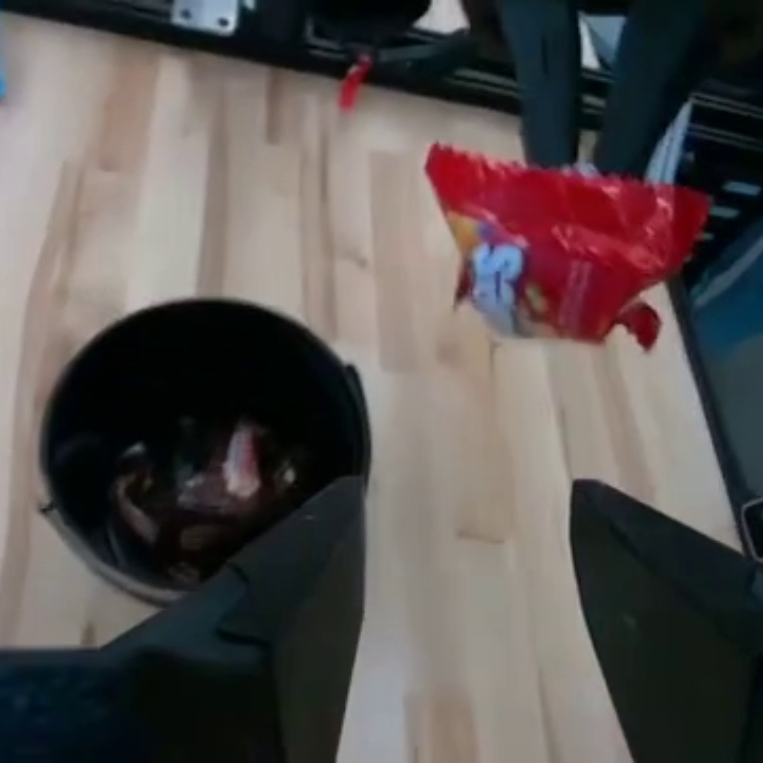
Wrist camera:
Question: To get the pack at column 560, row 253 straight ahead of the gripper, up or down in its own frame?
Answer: Shift up.

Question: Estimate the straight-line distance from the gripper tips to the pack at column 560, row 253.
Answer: Something like 6.1 centimetres.

